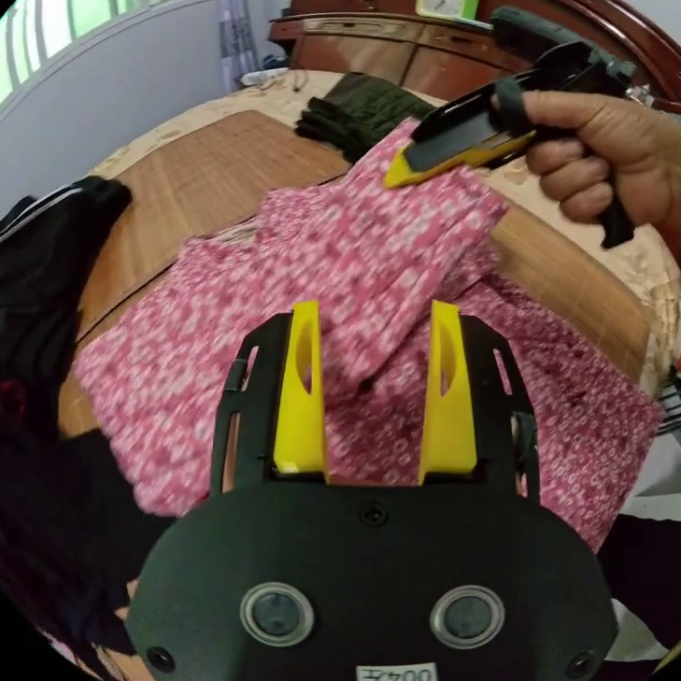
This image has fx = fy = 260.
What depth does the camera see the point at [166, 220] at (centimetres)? Approximately 46.2 centimetres
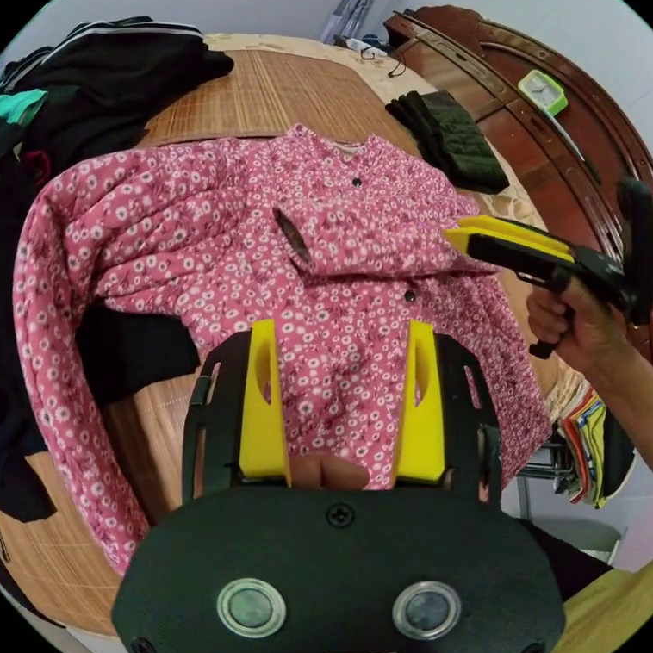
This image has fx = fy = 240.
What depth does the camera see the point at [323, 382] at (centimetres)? Approximately 25.7 centimetres
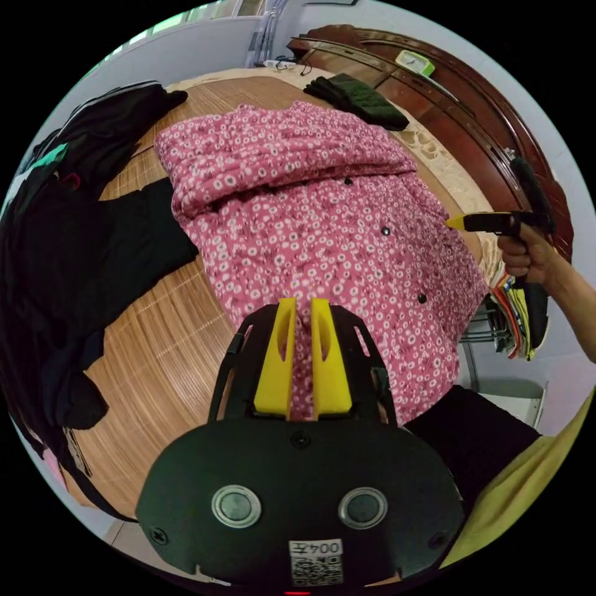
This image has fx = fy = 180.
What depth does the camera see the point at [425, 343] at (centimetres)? Approximately 23.3 centimetres
